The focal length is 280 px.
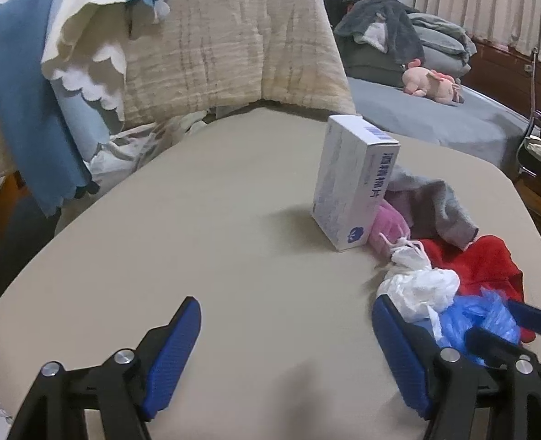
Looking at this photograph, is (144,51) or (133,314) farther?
(144,51)

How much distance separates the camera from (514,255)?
0.766 ft

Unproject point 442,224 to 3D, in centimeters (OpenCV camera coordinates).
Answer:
(15.1, 0.3, 21.4)

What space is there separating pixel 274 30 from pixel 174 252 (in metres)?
0.414

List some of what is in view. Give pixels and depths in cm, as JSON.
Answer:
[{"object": "white bag", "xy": [423, 286], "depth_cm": 16.1}, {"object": "bed", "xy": [446, 118], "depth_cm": 81.2}, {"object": "blue bag", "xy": [483, 316], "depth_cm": 14.1}, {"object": "white carton", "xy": [355, 183], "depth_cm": 19.7}]

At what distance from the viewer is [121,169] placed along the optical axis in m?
1.320

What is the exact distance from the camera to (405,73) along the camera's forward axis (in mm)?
1106

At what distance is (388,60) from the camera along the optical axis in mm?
1187

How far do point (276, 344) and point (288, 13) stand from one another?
0.501 m

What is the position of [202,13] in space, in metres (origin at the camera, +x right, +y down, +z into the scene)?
(-0.111, -0.319, 0.339)

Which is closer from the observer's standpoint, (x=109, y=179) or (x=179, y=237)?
(x=179, y=237)

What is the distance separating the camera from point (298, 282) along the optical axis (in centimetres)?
21.2

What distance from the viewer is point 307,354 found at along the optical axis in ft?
0.541

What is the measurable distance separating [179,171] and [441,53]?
4.943 feet

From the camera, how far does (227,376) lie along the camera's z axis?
15.2 cm

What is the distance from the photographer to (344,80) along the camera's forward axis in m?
0.457

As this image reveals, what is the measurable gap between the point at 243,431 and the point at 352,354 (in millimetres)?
86

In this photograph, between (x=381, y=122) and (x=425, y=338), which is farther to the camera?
(x=381, y=122)
